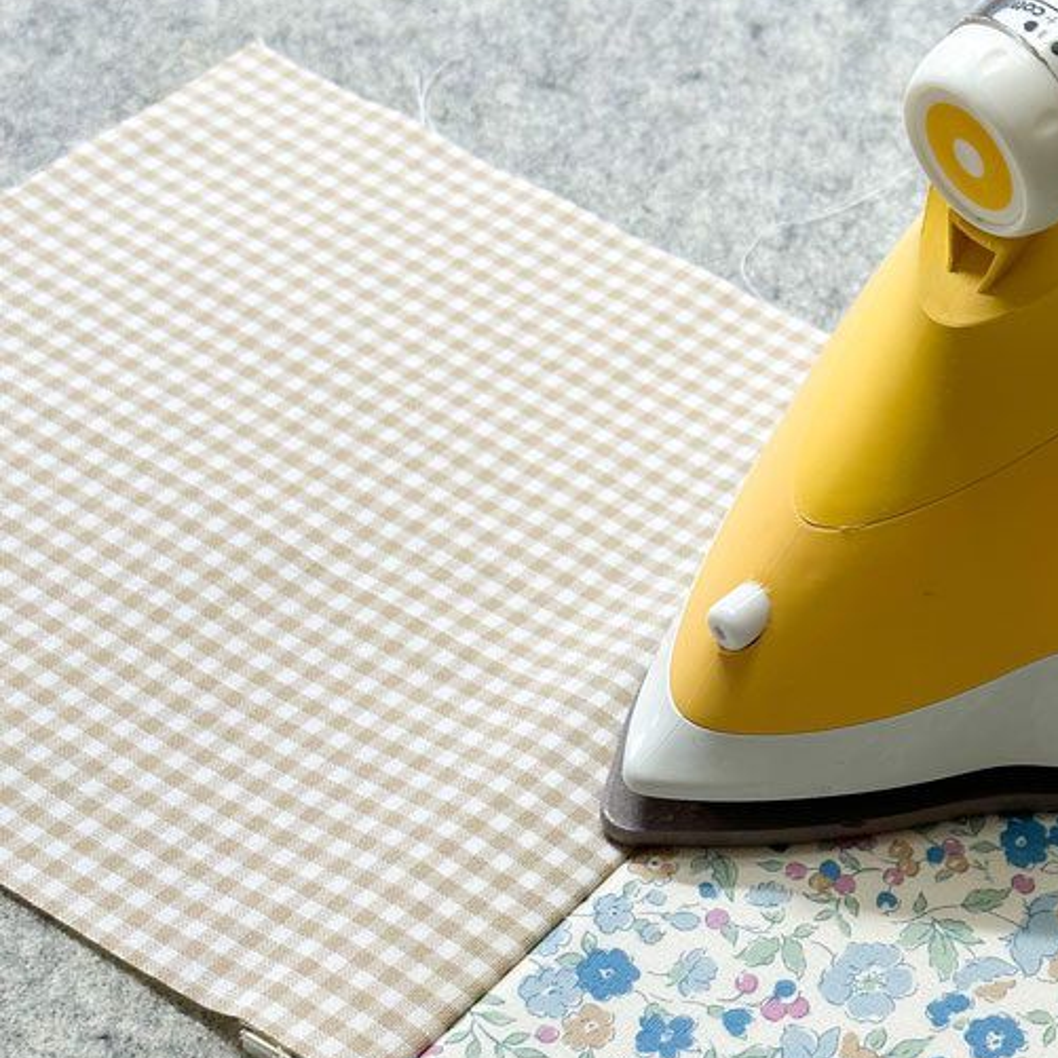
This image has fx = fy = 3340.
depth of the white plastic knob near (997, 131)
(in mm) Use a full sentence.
The range from the camera to the white plastic knob near (997, 131) is 359 millimeters.
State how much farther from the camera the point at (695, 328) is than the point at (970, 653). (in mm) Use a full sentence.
The depth gap between the point at (970, 653) and the farther point at (695, 328) is 88 millimeters.
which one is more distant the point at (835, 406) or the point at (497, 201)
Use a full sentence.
Given the point at (835, 406) and the point at (497, 201), the farther one from the lens is the point at (497, 201).
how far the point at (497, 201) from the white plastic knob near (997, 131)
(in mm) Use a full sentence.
The distance separating the point at (497, 201) and the white plastic knob near (997, 131) is roughly 170 millimeters.
